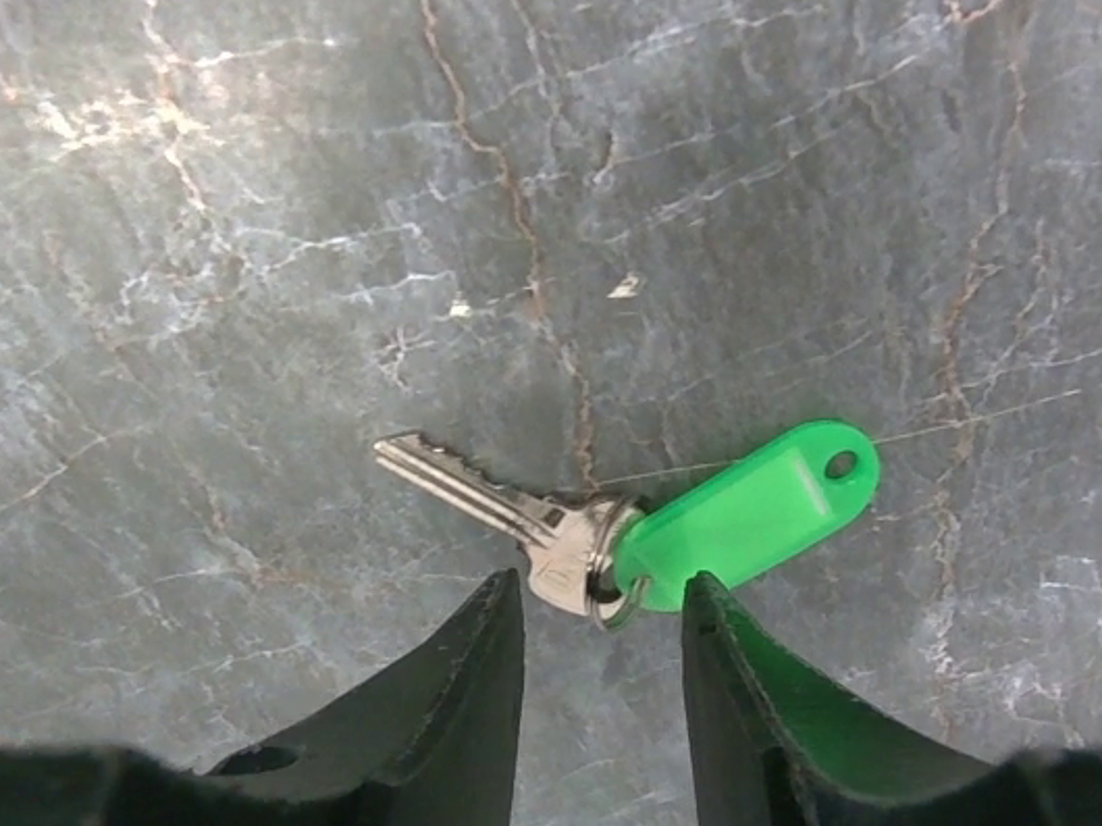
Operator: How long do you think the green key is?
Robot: approximately 4.8 cm
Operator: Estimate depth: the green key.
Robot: approximately 14.8 cm
